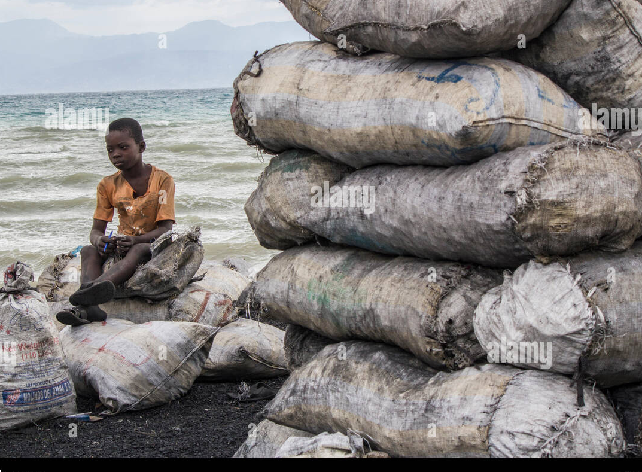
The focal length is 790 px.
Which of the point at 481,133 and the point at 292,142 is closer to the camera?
the point at 481,133

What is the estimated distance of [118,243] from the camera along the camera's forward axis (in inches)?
206

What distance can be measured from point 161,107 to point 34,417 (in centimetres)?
4020

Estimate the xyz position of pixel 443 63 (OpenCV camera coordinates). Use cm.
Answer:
(48, -68, 308)

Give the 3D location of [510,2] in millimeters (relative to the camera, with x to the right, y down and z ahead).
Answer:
(685, -843, 2825)

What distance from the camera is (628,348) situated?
2.67 meters

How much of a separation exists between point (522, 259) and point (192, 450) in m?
2.03

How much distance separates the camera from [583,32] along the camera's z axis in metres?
2.99

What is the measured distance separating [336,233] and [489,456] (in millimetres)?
1338

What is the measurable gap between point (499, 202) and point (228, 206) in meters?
10.1

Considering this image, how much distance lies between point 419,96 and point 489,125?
355 millimetres

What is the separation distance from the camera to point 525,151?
2.75 metres

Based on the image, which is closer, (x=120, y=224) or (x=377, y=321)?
(x=377, y=321)

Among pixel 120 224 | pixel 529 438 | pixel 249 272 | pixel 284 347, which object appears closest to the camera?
pixel 529 438

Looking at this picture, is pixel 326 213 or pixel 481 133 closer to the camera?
pixel 481 133

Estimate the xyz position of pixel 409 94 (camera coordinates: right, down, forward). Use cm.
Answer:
(35, -55, 308)

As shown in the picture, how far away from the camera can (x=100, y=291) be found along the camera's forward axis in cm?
482

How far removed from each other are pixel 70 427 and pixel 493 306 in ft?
8.31

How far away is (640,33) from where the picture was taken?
2969 mm

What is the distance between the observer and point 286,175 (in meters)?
3.85

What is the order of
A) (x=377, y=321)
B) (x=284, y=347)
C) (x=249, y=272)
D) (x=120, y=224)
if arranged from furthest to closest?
(x=249, y=272) → (x=120, y=224) → (x=284, y=347) → (x=377, y=321)

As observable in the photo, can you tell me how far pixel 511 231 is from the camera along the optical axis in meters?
2.67

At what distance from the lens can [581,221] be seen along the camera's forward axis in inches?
101
